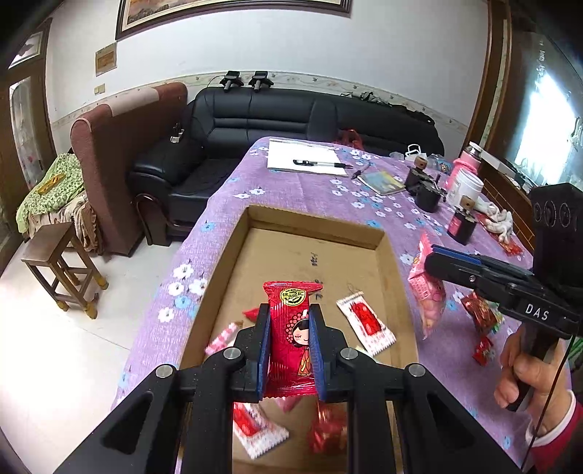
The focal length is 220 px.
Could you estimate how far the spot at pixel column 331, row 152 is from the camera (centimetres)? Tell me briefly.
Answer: Along the camera's viewing axis, the spot at pixel column 331, row 152 is 58.7 centimetres out.
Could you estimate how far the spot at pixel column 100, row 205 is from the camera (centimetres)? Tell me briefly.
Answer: Along the camera's viewing axis, the spot at pixel column 100, row 205 is 87.2 centimetres out.
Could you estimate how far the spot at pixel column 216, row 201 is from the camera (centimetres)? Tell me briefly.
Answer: Along the camera's viewing axis, the spot at pixel column 216, row 201 is 35.4 centimetres out.
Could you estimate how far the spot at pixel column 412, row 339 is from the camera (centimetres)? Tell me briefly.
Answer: Along the camera's viewing axis, the spot at pixel column 412, row 339 is 18.8 centimetres out.
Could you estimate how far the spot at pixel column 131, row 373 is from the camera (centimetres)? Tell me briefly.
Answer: Along the camera's viewing axis, the spot at pixel column 131, row 373 is 15.6 centimetres out.
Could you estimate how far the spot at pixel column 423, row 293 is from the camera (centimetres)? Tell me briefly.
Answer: Along the camera's viewing axis, the spot at pixel column 423, row 293 is 14.6 centimetres out.
